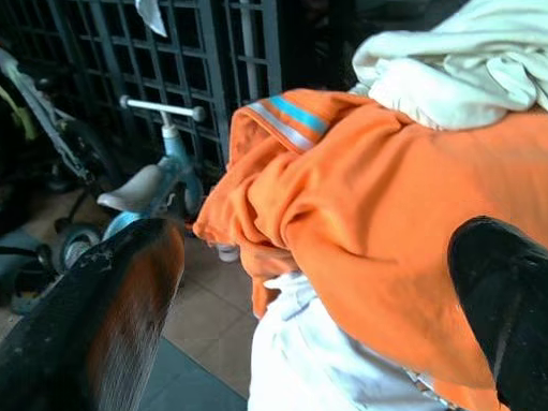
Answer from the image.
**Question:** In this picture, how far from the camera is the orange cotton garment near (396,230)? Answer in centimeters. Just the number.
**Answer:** 23.8

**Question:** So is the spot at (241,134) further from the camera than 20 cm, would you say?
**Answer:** Yep

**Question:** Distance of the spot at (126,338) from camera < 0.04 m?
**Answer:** Nope

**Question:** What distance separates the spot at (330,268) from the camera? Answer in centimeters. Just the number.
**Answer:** 25.7

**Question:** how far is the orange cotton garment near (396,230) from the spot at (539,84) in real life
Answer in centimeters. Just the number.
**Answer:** 11.7

